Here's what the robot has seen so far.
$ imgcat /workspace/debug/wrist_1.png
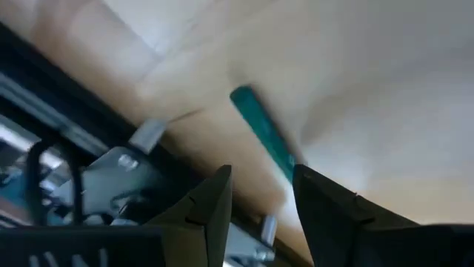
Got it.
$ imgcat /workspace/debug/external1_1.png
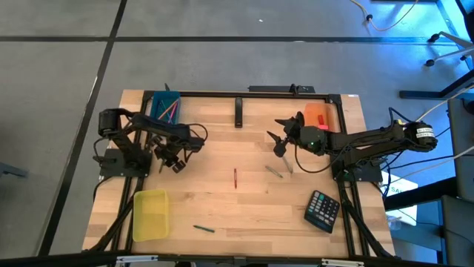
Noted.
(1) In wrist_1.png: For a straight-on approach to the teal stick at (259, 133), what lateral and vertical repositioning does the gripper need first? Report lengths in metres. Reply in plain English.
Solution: Approximately 0.002 m to the left and 0.023 m up.
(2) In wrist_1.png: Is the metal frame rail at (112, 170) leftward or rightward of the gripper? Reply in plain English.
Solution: The answer is left.
